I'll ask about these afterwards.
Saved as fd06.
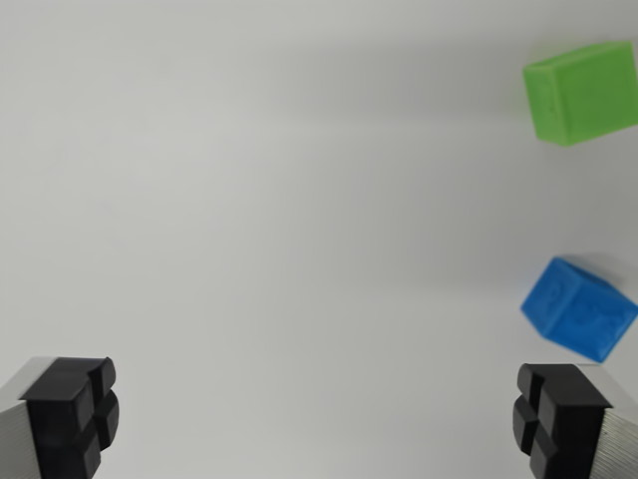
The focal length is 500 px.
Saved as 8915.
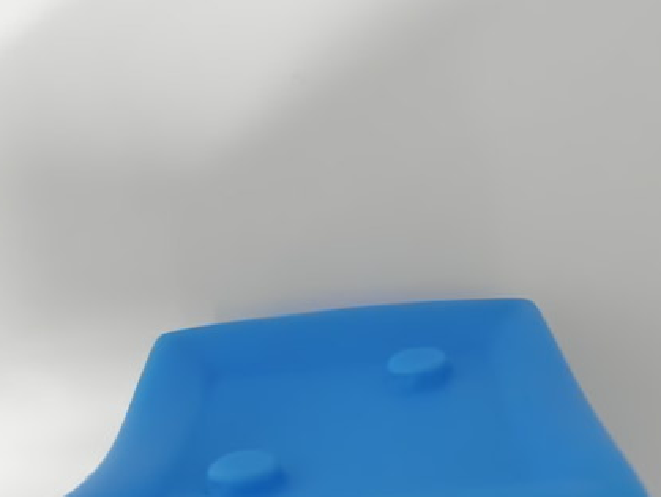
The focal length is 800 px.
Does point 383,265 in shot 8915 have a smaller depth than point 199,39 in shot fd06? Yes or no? Yes
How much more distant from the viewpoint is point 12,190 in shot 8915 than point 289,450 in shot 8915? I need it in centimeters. Roughly 3.5 centimetres
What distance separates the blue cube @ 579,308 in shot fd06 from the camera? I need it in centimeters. Roughly 38.0 centimetres
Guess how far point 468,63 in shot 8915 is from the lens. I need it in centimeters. Roughly 11.0 centimetres
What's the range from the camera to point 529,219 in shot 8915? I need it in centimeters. Roughly 11.5 centimetres
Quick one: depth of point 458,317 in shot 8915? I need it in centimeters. Roughly 10.4 centimetres
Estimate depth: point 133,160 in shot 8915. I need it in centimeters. Roughly 11.6 centimetres
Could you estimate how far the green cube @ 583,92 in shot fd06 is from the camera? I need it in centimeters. Roughly 33.4 centimetres
